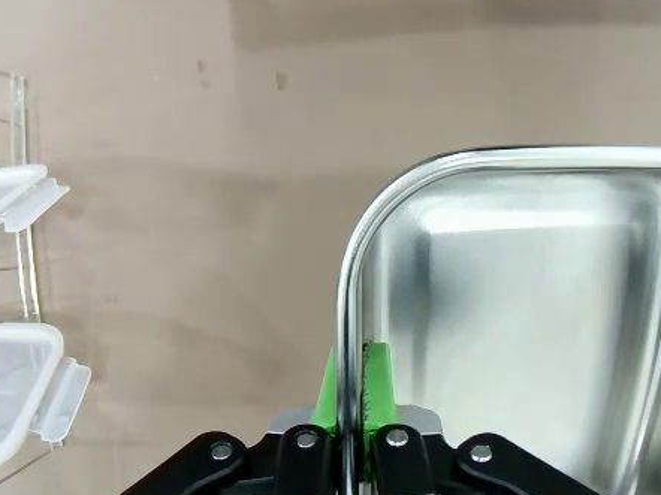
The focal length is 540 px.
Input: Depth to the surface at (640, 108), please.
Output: 363 mm
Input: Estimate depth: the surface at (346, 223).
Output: 371 mm
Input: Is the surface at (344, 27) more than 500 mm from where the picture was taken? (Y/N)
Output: N
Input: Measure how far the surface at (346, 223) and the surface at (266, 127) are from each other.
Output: 86 mm
